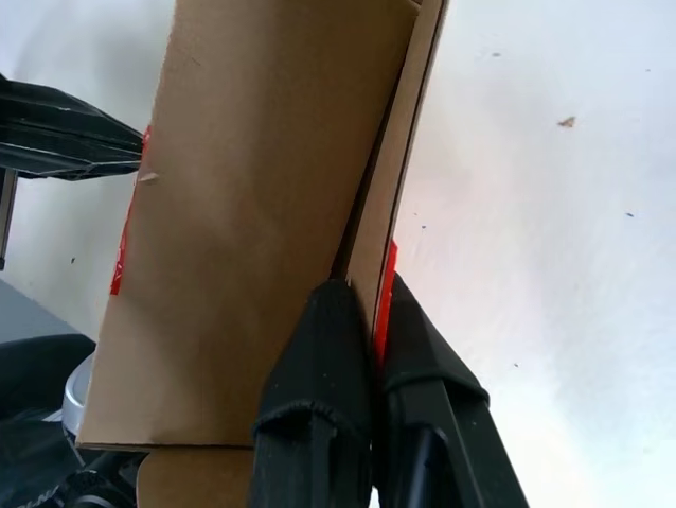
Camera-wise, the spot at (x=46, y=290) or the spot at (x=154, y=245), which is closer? spot at (x=154, y=245)
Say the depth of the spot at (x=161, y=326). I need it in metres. 0.103
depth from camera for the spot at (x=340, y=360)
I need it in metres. 0.063
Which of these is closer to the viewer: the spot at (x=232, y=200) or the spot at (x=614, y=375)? spot at (x=232, y=200)
